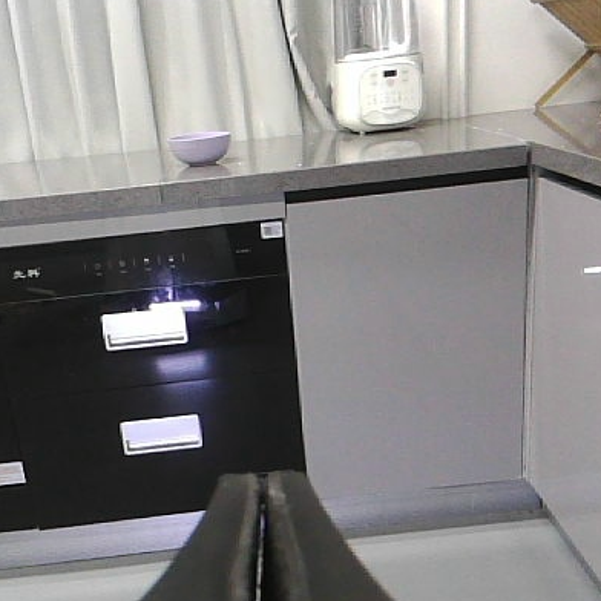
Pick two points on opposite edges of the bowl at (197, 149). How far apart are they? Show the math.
Actual size: about 11.7 cm
Edge pixels: (171, 152), (229, 147)
Size in pixels = sqrt((229 - 171)^2 + (152 - 147)^2) = 58 px
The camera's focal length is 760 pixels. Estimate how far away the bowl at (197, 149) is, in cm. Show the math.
Distance from the camera = focal length * actual size / size in pixels = 760 * 11.7 / 58 = 153.3 cm
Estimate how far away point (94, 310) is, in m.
1.484
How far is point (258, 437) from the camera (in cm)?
159.9
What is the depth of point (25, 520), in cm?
164.9
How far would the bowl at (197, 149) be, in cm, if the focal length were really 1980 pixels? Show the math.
Distance from the camera = focal length * actual size / size in pixels = 1980 * 11.7 / 58 = 399.4 cm
